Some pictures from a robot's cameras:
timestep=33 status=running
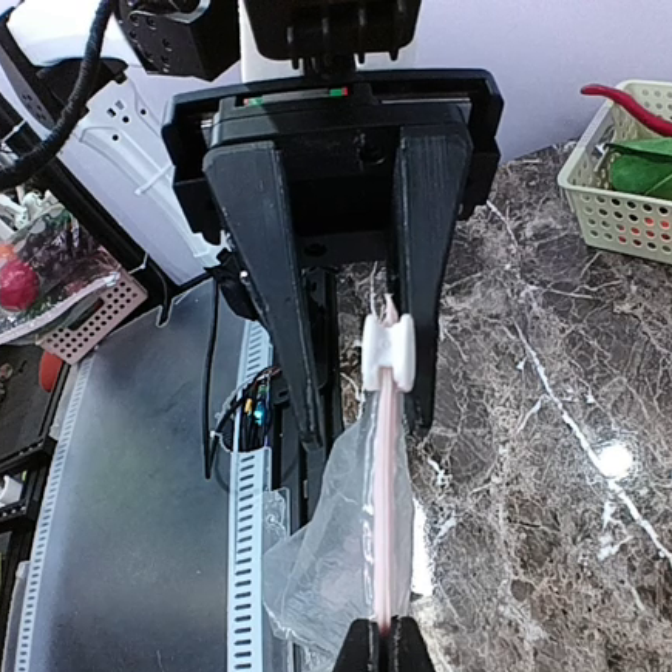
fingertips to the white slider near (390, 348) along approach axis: 40 mm
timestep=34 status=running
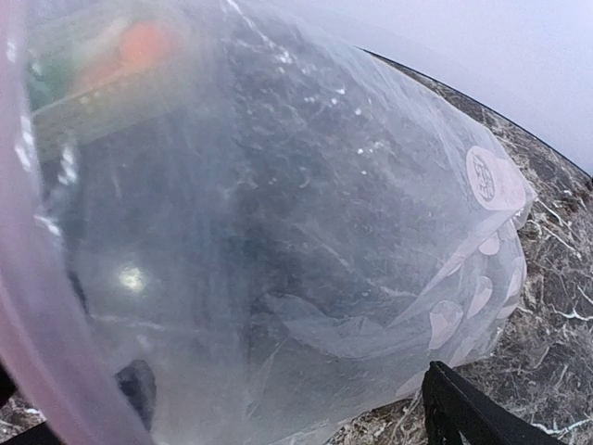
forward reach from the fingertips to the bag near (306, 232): 219 mm
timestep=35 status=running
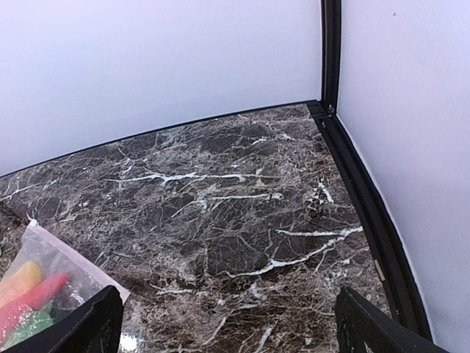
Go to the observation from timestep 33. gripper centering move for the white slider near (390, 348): 1 mm to the right and 44 mm up
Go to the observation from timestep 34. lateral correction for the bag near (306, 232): right
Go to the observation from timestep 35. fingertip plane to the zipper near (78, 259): 188 mm
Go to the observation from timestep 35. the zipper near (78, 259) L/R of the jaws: left
